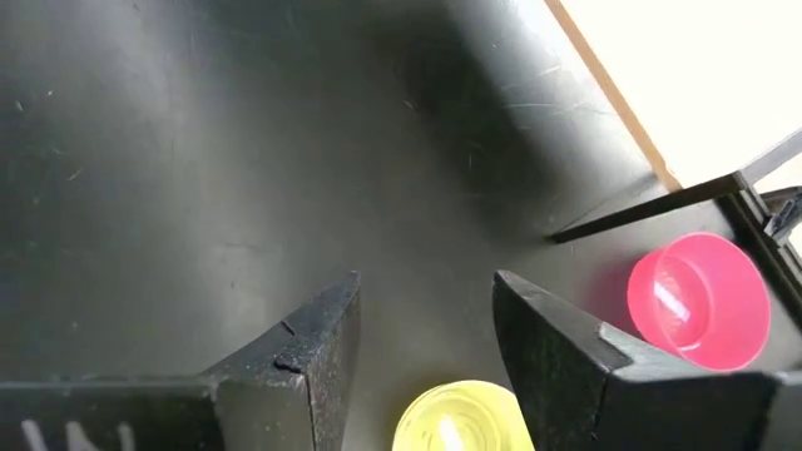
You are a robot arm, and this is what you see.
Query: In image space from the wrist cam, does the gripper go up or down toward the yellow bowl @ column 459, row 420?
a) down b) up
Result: a
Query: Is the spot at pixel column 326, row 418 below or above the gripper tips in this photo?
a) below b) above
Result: a
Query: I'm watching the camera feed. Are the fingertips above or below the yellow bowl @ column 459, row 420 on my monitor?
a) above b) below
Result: a
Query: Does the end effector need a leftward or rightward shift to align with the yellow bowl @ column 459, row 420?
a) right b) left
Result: a
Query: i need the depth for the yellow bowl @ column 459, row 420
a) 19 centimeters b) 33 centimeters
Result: b
